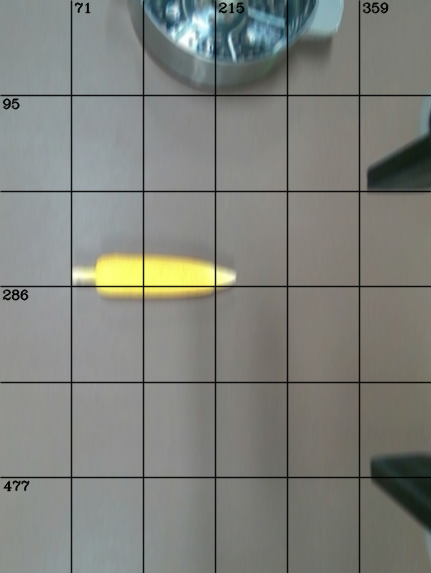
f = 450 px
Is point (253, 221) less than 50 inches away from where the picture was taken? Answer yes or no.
Yes
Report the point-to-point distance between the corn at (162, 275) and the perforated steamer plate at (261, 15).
Looks like 15.2 inches.
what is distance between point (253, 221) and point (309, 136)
It comes to 5.7 inches.
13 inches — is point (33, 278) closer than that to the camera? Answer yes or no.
No
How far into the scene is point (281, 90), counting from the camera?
Around 24.6 inches.
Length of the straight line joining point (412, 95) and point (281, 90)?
Close to 8.0 inches.
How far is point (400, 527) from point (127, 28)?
My estimate is 31.8 inches.
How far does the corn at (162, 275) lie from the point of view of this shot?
Depth: 22.2 inches.
